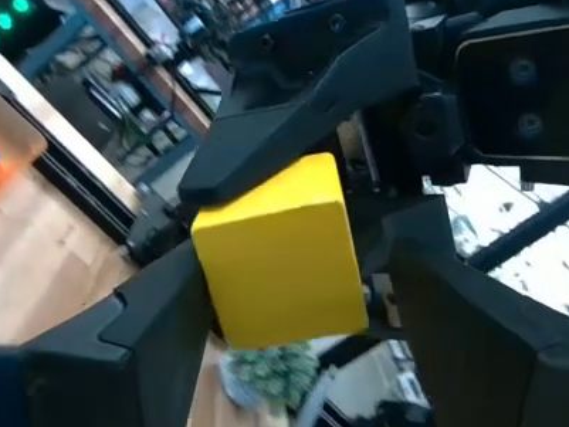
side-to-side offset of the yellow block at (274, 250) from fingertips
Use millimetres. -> 9mm to the left
